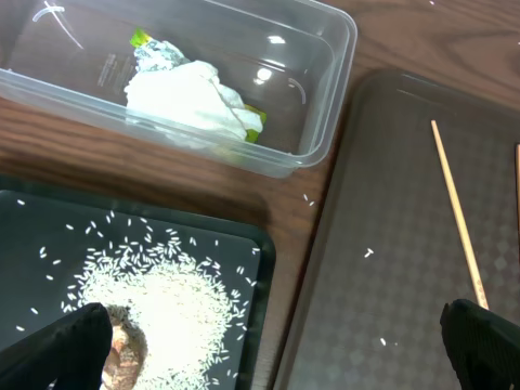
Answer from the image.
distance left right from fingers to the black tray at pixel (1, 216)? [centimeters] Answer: 24.6 cm left
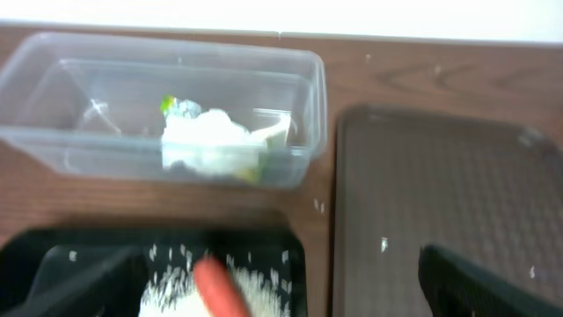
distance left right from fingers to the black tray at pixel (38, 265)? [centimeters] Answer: 24.1 cm left
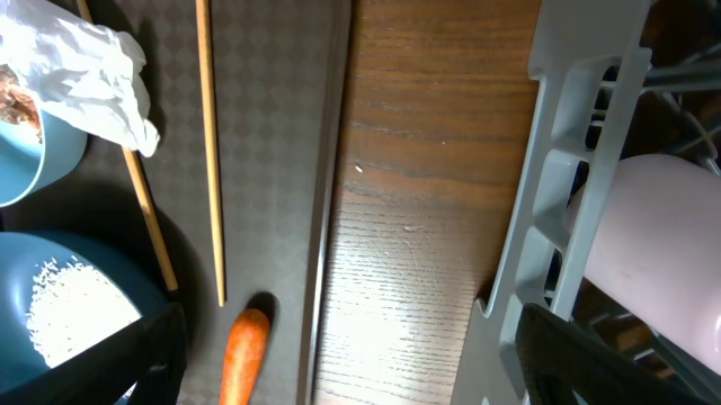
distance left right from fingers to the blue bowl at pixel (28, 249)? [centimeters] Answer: 26.6 cm left
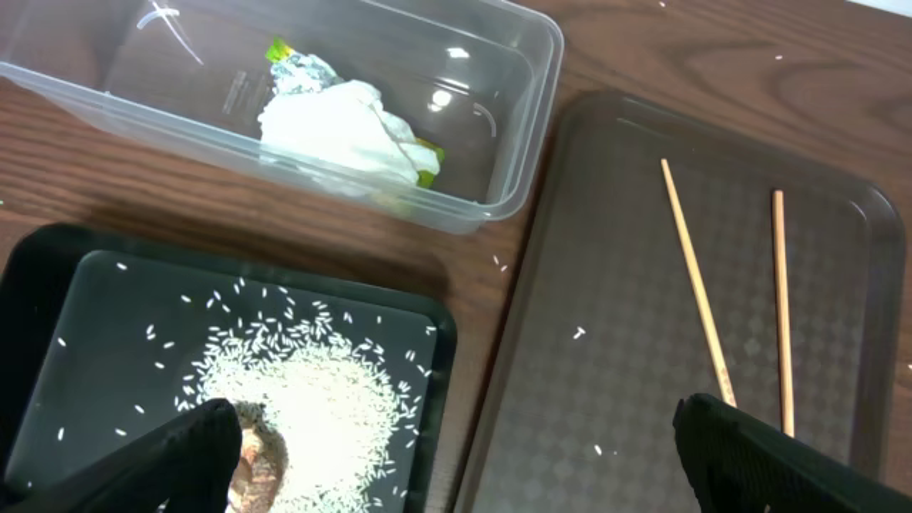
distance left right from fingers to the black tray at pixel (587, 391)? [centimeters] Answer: 9.5 cm right
